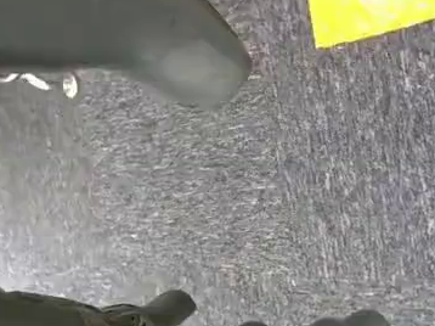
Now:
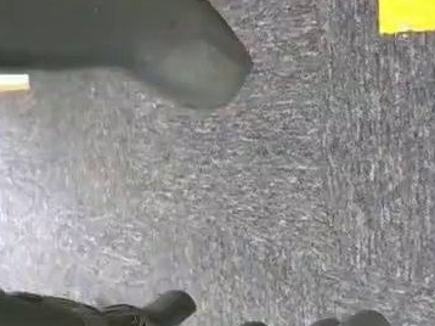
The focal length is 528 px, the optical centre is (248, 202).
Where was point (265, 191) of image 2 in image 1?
[228, 217]
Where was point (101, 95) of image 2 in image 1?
[58, 148]
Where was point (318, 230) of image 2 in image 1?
[284, 247]
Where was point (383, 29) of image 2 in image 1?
[318, 44]
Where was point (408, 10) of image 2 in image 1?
[339, 23]
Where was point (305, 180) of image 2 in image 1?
[265, 199]
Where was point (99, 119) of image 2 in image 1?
[57, 172]
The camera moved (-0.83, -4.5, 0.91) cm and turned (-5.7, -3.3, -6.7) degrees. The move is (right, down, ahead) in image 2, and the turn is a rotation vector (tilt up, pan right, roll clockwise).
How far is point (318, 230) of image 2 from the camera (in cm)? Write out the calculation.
Same point in image 1: (284, 247)
Lens distortion: small
Without the rotation = (284, 247) rotated by (5.7, 3.3, 6.7) degrees = (312, 200)
Shift in y = 200 - 230 = -30 px
Pixels from centre = 200 - 202 = -2 px
Depth = (focal length · move down - pixels from centre · move ahead) / shift = (528 · (-4.5) - (-2) · 0.91) / (-30) = (-2376 - (-1.82)) / (-30) = -2374.18 / (-30) = 79.1 cm
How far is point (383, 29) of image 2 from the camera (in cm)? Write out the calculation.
Same point in image 1: (318, 44)
Lens distortion: small
Without the rotation = (318, 44) rotated by (5.7, 3.3, 6.7) degrees = (374, -5)
Shift in y = -5 - 29 = -34 px
Pixels from centre = -5 - 202 = -207 px
Depth = (focal length · move down - pixels from centre · move ahead) / shift = (528 · (-4.5) - (-207) · 0.91) / (-34) = (-2376 - (-188.37)) / (-34) = -2187.63 / (-34) = 64.3 cm
